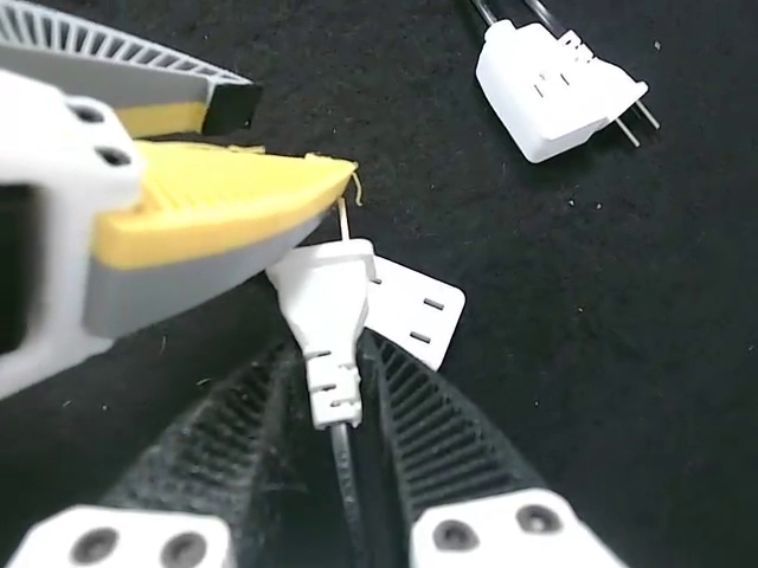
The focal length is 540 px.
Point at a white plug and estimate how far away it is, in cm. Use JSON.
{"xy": [551, 91], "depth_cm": 19.1}
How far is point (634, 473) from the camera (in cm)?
17.5
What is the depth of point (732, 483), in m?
0.17
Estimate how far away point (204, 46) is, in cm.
21.6
